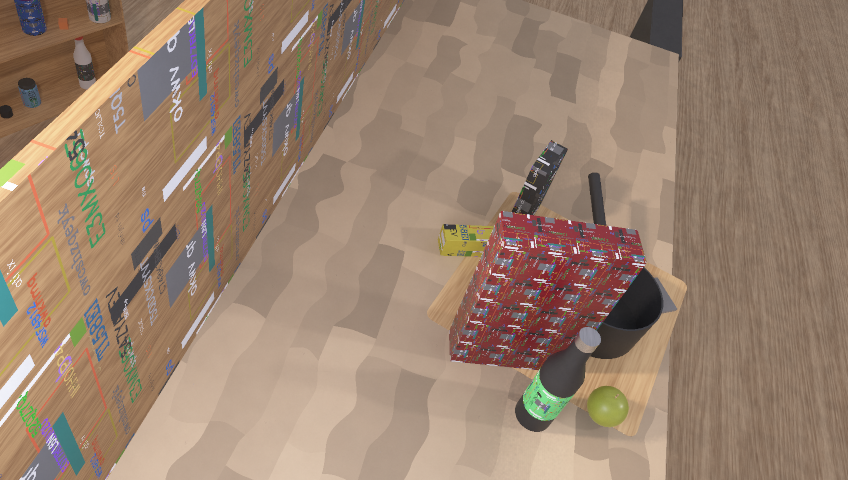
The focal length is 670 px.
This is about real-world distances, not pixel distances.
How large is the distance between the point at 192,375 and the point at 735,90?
11.513 feet

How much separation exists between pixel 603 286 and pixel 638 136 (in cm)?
77.0

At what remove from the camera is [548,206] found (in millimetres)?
1375

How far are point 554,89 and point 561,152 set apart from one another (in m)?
0.467

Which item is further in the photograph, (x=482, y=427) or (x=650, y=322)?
(x=650, y=322)

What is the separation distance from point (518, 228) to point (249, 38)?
0.414m

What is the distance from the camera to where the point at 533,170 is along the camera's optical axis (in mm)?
1198

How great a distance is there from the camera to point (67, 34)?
7.823 ft

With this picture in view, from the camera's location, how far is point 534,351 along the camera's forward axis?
106.9 cm

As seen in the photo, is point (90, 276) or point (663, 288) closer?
point (90, 276)

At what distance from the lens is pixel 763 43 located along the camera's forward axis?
13.396 feet

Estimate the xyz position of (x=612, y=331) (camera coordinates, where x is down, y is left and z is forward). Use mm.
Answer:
(148, -305, 1090)

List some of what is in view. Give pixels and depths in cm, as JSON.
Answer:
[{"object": "box", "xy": [540, 179], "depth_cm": 120.3}]

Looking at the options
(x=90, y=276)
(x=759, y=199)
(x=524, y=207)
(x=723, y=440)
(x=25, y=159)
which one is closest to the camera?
(x=25, y=159)

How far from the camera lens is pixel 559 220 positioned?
0.913m

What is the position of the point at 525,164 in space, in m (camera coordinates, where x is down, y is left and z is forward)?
(-0.162, -0.217, 1.444)

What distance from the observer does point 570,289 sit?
0.942 meters

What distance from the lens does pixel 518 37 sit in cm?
176.5
